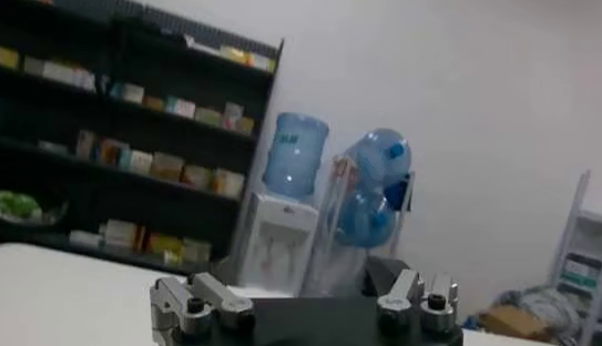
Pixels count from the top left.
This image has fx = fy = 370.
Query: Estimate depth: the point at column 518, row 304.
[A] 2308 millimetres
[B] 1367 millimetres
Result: [A]
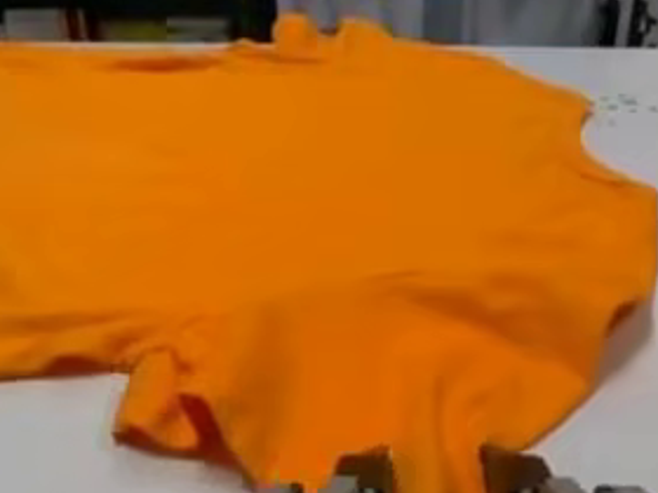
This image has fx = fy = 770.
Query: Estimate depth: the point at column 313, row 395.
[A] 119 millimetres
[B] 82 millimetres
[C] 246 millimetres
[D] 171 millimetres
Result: [C]
